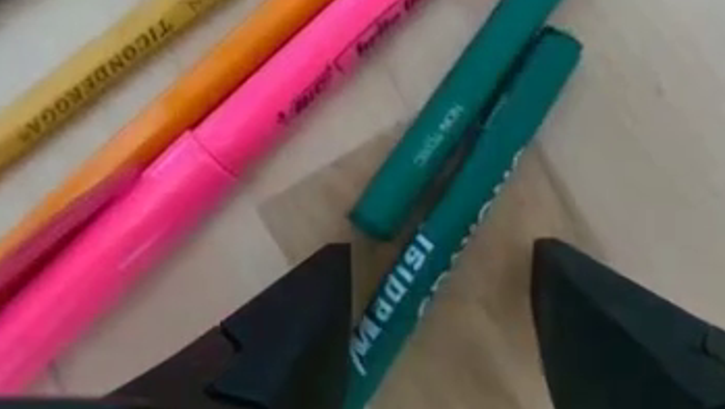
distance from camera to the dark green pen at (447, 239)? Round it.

I'd estimate 11cm.

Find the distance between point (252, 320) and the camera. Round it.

It's 8cm away.

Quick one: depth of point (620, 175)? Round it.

About 11cm from the camera.

